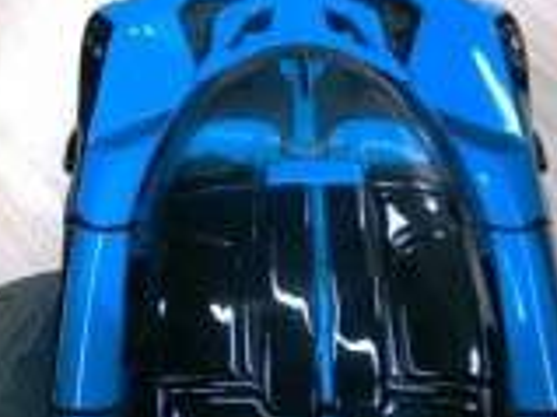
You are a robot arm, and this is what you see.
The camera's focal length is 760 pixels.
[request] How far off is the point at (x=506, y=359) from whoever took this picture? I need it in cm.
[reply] The point at (x=506, y=359) sits about 8.1 cm away.
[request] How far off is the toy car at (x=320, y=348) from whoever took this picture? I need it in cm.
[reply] The toy car at (x=320, y=348) sits about 7.5 cm away.
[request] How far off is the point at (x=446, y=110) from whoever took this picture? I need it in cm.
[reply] The point at (x=446, y=110) sits about 9.4 cm away.
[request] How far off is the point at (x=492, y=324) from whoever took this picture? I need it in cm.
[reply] The point at (x=492, y=324) sits about 8.0 cm away.
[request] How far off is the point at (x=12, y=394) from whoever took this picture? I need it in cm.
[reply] The point at (x=12, y=394) sits about 6.9 cm away.
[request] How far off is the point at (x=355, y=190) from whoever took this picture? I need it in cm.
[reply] The point at (x=355, y=190) sits about 8.4 cm away.
